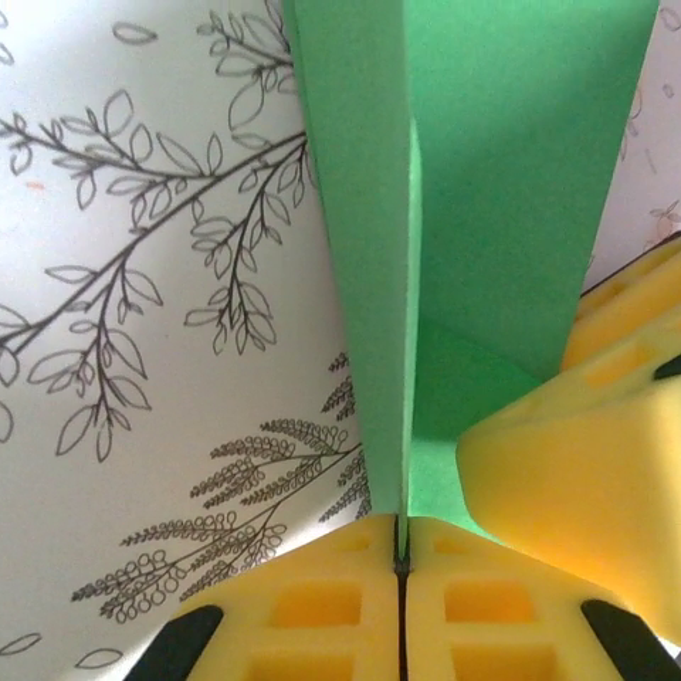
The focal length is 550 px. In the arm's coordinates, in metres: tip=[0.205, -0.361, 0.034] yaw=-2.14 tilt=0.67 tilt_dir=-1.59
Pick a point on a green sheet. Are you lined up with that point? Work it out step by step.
Green sheet: at (517, 88)
Going straight down, the gripper lands at: (346, 505)
Gap right in the picture ≈ 0.029 m
Gap up in the picture ≈ 0.079 m
Picture right, in the arm's axes = (cos(yaw), sin(yaw)) = (cos(-2.14), sin(-2.14)) = (-0.539, -0.842)
Picture up, in the arm's axes = (-sin(yaw), cos(yaw)) = (0.842, -0.539)
Move = gap right × picture right + gap up × picture up = 0.029 × (-0.539, -0.842) + 0.079 × (0.842, -0.539) = (0.051, -0.067) m
Goal = tip + move = (0.205, -0.361) + (0.051, -0.067) = (0.256, -0.428) m
Distance to move = √(0.051² + (-0.067)²) = 0.084 m
Lined up (within 0.02 m)? 0.084 ≥ 0.02, so no
